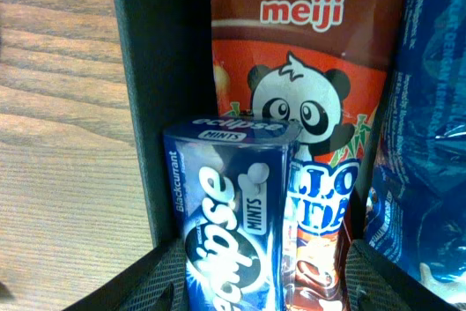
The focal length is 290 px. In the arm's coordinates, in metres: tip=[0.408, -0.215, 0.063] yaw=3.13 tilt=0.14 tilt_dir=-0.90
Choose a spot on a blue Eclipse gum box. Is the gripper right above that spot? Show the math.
Blue Eclipse gum box: pixel (230, 152)
Going straight down, the gripper lands at: (260, 253)
Gap right in the image ≈ -0.007 m
Gap up in the image ≈ 0.038 m
Image right, in the arm's axes = (cos(yaw), sin(yaw)) = (cos(3.13), sin(3.13)) = (-1.000, 0.012)
Image up, in the arm's axes = (-sin(yaw), cos(yaw)) = (-0.012, -1.000)
Move = gap right × image right + gap up × image up = -0.007 × (-1.000, 0.012) + 0.038 × (-0.012, -1.000) = (0.007, -0.038) m
Goal = tip + move = (0.408, -0.215) + (0.007, -0.038) = (0.415, -0.253) m
Distance to move = √(0.007² + (-0.038)²) = 0.039 m
Lined up (within 0.02 m)? 0.039 ≥ 0.02, so no
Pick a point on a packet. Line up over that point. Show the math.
Packet: pixel (455, 209)
Going straight down, the gripper lands at: (260, 253)
Gap right in the image ≈ 0.051 m
Gap up in the image ≈ 0.026 m
Image right, in the arm's axes = (cos(yaw), sin(yaw)) = (cos(3.13), sin(3.13)) = (-1.000, 0.012)
Image up, in the arm's axes = (-sin(yaw), cos(yaw)) = (-0.012, -1.000)
Move = gap right × image right + gap up × image up = 0.051 × (-1.000, 0.012) + 0.026 × (-0.012, -1.000) = (-0.051, -0.025) m
Goal = tip + move = (0.408, -0.215) + (-0.051, -0.025) = (0.357, -0.240) m
Distance to move = √((-0.051)² + (-0.025)²) = 0.057 m
Lined up already (within 0.02 m)? 0.057 ≥ 0.02, so no
